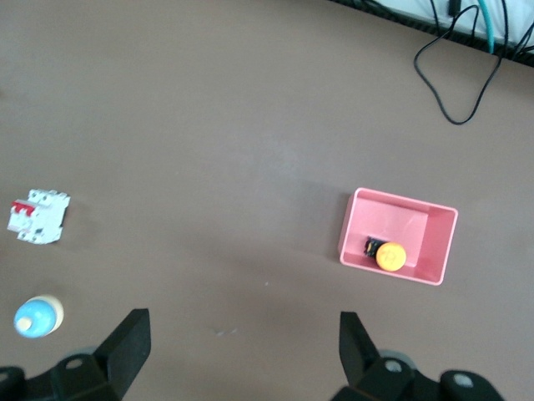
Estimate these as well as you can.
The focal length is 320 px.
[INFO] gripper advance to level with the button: 0.264 m
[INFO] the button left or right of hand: right
